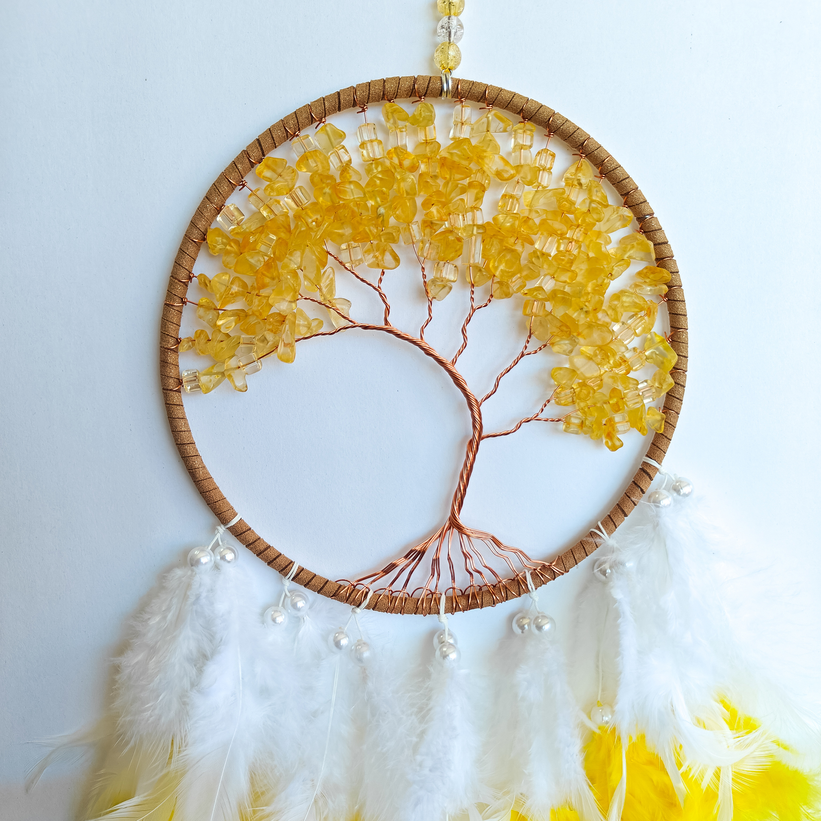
estimated depth of the copper wire tree: 18.7cm
object width the white feather @ [165, 662]: 2.3cm
the copper wire tree width estimate: 14.0cm
width of the circular hoop: 15.3cm
